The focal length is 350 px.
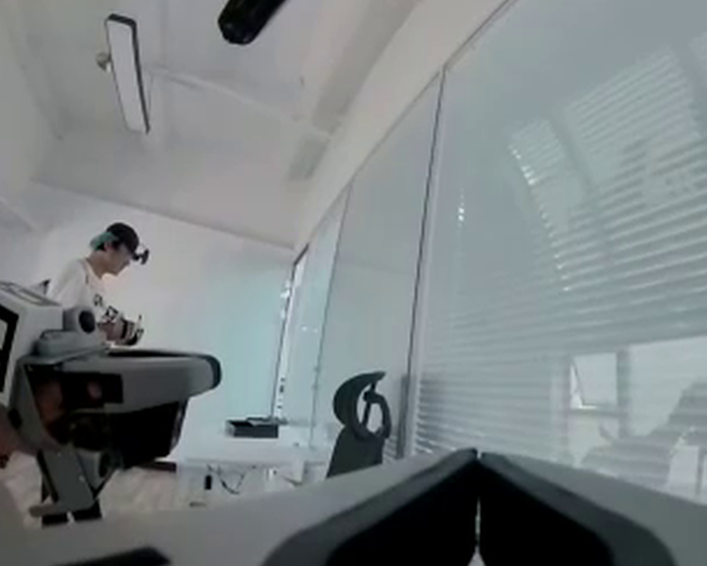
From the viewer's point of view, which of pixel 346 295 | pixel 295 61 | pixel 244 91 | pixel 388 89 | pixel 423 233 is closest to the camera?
pixel 423 233

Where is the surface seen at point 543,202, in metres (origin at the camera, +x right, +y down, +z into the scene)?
(0.371, -0.168, 0.622)

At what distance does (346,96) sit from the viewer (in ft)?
9.71

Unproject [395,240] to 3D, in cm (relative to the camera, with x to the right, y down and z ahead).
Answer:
(15.2, -16.3, 133.6)

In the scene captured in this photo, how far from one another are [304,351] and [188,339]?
1815 millimetres

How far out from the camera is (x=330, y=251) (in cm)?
242.1

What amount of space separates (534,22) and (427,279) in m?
0.83

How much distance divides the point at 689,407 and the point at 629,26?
730 mm

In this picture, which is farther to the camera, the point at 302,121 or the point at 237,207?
the point at 237,207

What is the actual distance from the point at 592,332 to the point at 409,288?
701mm

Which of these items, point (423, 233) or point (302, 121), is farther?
point (302, 121)

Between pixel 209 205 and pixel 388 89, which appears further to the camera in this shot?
pixel 209 205

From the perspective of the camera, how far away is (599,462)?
0.40m

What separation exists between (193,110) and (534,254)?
3644 millimetres

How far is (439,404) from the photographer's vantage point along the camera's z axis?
847 mm

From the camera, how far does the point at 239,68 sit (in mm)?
2824

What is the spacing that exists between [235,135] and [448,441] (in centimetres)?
374.4

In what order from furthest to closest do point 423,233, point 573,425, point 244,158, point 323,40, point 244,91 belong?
point 244,158 > point 244,91 > point 323,40 > point 423,233 > point 573,425

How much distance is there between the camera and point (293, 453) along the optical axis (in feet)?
5.87

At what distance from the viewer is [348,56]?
8.334 ft

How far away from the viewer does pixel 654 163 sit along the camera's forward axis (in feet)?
1.27

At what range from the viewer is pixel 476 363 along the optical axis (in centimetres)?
73.6

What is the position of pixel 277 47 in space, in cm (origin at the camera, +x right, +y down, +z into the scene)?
(-70.9, -181.0, 260.4)
